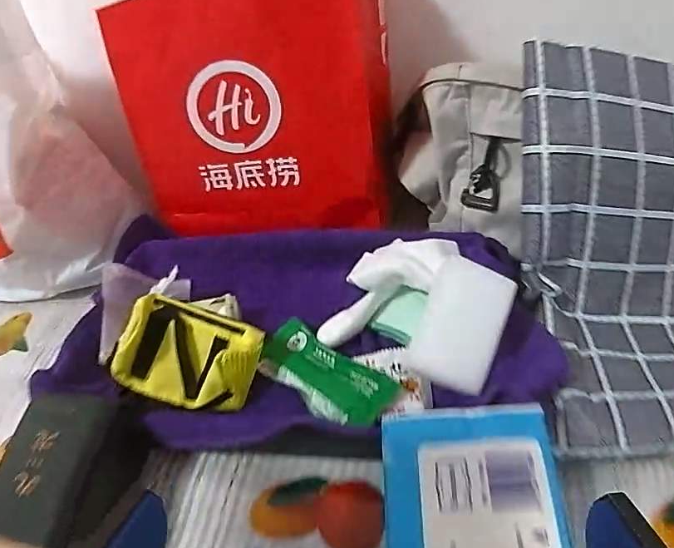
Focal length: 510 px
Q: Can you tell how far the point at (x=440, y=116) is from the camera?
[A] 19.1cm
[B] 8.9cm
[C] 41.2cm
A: C
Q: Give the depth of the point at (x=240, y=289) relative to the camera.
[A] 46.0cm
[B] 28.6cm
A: A
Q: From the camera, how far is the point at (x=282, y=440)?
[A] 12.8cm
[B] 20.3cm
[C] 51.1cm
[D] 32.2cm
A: D
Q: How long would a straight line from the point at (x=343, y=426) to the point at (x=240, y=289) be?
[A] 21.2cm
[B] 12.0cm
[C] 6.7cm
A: A
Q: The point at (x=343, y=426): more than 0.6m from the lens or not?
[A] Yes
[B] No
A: B
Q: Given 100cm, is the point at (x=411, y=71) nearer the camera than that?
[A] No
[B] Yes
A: B
